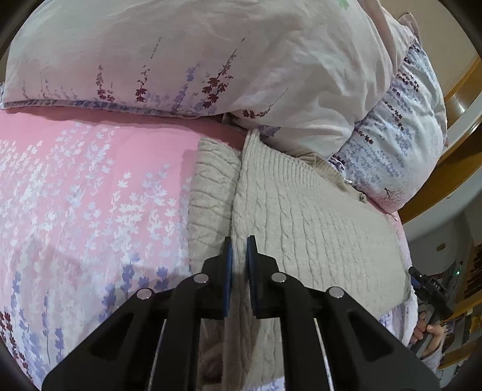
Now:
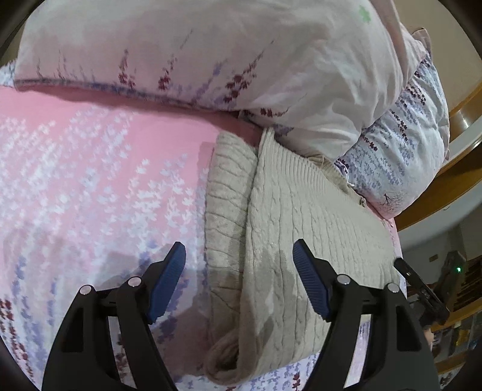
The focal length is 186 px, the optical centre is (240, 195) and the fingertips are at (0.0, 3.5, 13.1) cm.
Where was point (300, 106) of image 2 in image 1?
[282, 104]
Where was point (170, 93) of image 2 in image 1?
[148, 104]
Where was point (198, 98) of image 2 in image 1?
[178, 106]
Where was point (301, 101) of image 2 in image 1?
[282, 98]
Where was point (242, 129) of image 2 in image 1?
[227, 133]
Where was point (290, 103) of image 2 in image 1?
[271, 101]
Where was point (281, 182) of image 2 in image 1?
[267, 185]
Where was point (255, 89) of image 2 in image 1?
[233, 90]
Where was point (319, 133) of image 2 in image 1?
[308, 130]
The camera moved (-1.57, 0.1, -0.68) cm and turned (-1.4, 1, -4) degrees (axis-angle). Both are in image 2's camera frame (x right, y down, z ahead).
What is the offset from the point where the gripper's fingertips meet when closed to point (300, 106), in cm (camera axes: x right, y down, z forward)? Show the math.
Match in image 1: (282, 104)
Lens distortion: too large to triangulate
Estimated depth ≈ 16.0 cm
Right of the camera ≈ 5.8 cm
Down from the camera ≈ -8.7 cm
Offset = (right, down, depth) - fingertips = (5.8, -8.7, 16.0) - (0.0, 3.5, 13.1) = (5.8, -12.2, 2.9) cm
Would closing now pinch that exact spot? no
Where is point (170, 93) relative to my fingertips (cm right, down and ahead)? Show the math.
Match in image 1: (148, 104)
Lens distortion: too large to triangulate
Estimated depth ≈ 14.7 cm
Right of the camera ≈ -6.6 cm
Down from the camera ≈ -9.6 cm
Offset = (right, down, depth) - fingertips = (-6.6, -9.6, 14.7) - (0.0, 3.5, 13.1) = (-6.6, -13.1, 1.6) cm
Would closing now pinch that exact spot? no
